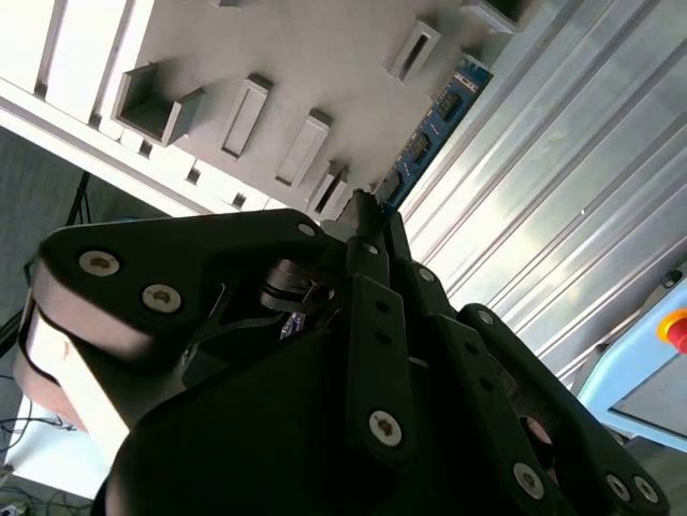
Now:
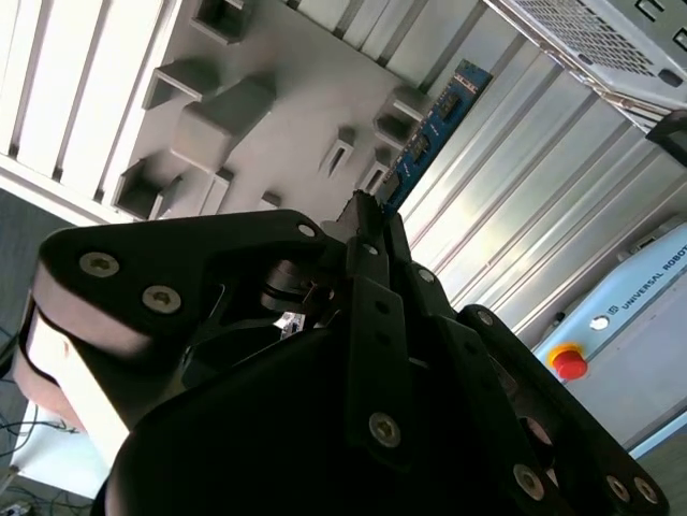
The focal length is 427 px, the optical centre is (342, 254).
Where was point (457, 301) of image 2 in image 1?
[542, 259]
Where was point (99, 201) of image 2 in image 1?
[95, 127]
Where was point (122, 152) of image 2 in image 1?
[126, 56]
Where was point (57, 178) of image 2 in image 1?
[40, 96]
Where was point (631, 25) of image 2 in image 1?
out of view
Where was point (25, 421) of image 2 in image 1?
[19, 418]
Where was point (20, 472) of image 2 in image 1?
[15, 471]
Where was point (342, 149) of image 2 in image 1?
[424, 39]
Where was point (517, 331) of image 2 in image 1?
[611, 298]
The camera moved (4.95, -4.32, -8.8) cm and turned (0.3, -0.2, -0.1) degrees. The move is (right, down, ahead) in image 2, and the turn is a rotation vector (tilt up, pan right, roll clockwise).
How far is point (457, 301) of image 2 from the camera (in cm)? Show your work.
In image 1: (542, 259)
Lens distortion: small
Corrected for the turn = (542, 259) rotated by (-0.3, 0.2, 0.1) degrees = (544, 262)
Shift in x = 544 − 457 = 87 px
Pixels from centre = 544 − 342 = 202 px
Depth = (focal length × move right − pixels from centre × move ahead) / shift = (427 × 4.95 − 202 × (-8.8)) / 87 = (2113.65 − (-1777.6)) / 87 = 3891.25 / 87 = 44.7 cm
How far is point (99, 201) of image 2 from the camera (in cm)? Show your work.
In image 1: (95, 127)
Lens distortion: small
Corrected for the turn = (95, 127) rotated by (-0.3, 0.2, 0.1) degrees = (98, 129)
Shift in y = 129 − 201 = -72 px
Pixels from centre = 129 − 254 = -125 px
Depth = (focal length × move down − pixels from centre × move ahead) / shift = (427 × (-4.32) − (-125) × (-8.8)) / (-72) = (-1844.64 − 1100) / (-72) = -2944.64 / (-72) = 40.9 cm
